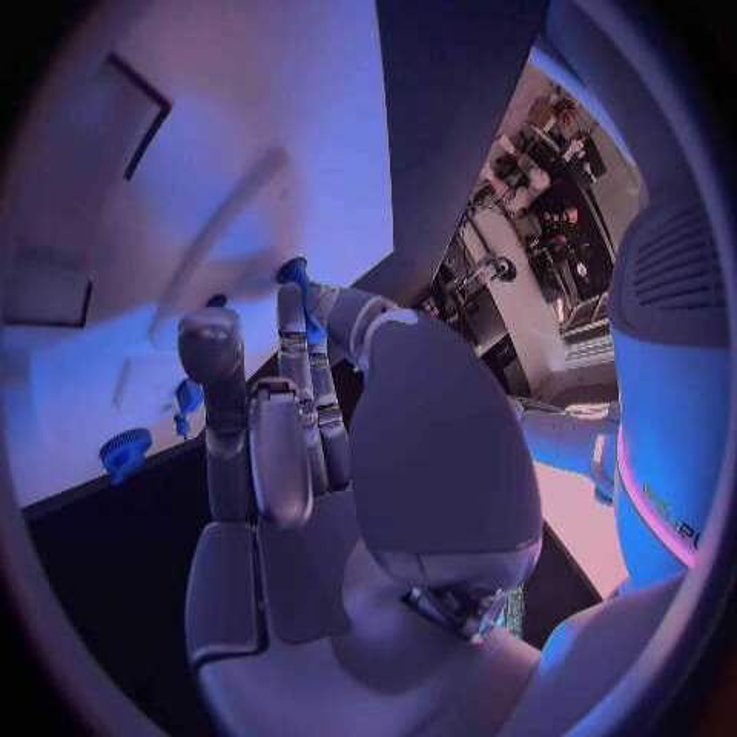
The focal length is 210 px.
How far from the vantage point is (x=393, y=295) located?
387 mm

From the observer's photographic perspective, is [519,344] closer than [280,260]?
No

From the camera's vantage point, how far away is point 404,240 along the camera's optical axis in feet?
0.708

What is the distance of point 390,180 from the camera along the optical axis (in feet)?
0.389

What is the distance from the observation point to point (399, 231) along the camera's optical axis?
19.0cm

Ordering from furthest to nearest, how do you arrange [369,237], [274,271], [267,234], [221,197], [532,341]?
[532,341], [369,237], [274,271], [267,234], [221,197]

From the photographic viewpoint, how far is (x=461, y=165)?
14.4cm

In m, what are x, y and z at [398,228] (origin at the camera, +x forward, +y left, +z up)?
(0.183, -0.033, 0.109)

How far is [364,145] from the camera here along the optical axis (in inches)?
3.29

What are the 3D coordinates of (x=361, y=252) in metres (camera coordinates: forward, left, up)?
(0.179, 0.002, 0.084)

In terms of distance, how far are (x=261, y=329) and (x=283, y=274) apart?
0.063 metres

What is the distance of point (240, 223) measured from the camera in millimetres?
75

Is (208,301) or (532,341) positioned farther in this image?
(532,341)

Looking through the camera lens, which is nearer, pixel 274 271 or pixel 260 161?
pixel 260 161

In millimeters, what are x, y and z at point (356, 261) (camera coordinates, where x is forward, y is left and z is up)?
(189, 7, 81)

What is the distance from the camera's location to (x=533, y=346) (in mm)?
2251

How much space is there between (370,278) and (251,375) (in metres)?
0.181

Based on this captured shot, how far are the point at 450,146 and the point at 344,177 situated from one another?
0.096 m

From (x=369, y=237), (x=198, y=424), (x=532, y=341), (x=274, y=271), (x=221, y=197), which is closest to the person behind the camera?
(x=221, y=197)

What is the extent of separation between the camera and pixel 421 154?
0.364 feet

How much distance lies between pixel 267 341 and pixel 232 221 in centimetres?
13.6

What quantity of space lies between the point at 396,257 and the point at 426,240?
0.174 feet

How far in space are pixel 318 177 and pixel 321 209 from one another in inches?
0.79
